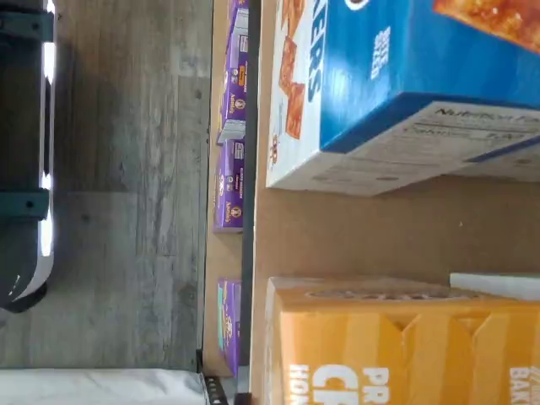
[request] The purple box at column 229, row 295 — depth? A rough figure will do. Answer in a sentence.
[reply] The camera sees the purple box at column 229, row 295 at a depth of 32 inches.
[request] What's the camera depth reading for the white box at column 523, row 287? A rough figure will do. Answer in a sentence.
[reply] Along the camera's viewing axis, the white box at column 523, row 287 is 11 inches out.
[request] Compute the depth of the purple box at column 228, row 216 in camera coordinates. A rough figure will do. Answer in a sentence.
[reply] The camera is separated from the purple box at column 228, row 216 by 31 inches.
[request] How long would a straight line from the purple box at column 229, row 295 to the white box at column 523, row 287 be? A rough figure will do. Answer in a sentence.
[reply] A straight line from the purple box at column 229, row 295 to the white box at column 523, row 287 would be 23 inches long.
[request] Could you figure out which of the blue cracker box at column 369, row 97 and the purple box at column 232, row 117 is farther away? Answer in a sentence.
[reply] Given the blue cracker box at column 369, row 97 and the purple box at column 232, row 117, the farther one from the lens is the purple box.
